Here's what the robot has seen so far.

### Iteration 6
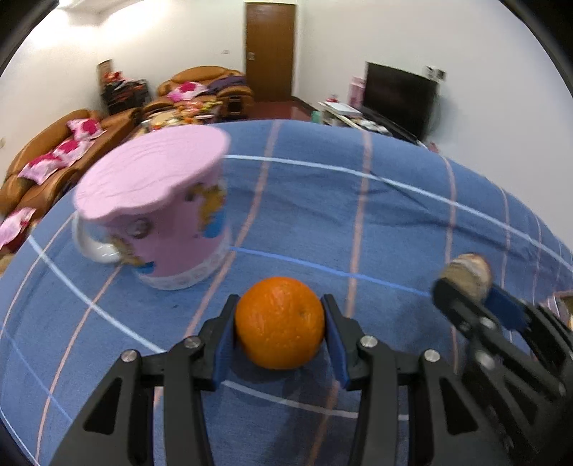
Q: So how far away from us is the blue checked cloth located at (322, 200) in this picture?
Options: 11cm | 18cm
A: 18cm
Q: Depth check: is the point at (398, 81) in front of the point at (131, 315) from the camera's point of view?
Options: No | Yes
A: No
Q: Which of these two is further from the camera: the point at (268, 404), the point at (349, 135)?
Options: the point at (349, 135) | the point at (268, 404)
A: the point at (349, 135)

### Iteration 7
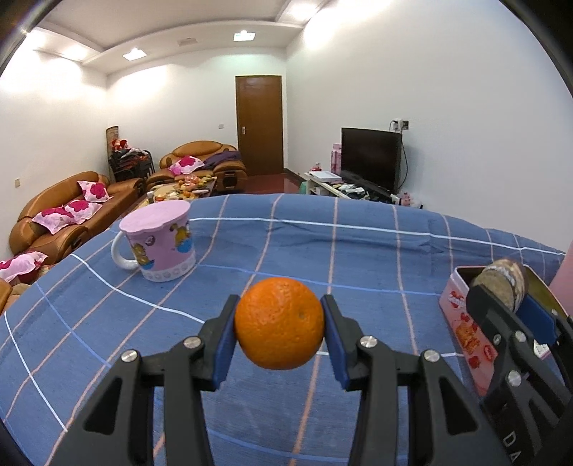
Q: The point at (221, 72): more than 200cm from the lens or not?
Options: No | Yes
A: Yes
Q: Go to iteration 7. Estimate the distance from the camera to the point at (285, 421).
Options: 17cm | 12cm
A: 12cm
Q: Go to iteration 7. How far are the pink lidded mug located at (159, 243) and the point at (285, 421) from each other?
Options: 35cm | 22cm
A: 22cm
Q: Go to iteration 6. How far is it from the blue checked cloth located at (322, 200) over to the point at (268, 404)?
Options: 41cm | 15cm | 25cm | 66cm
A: 15cm
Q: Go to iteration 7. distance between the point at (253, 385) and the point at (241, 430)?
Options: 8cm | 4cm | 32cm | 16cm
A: 4cm
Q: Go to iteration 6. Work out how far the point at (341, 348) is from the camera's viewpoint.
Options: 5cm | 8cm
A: 8cm
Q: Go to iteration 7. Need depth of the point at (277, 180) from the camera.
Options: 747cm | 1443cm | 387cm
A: 387cm
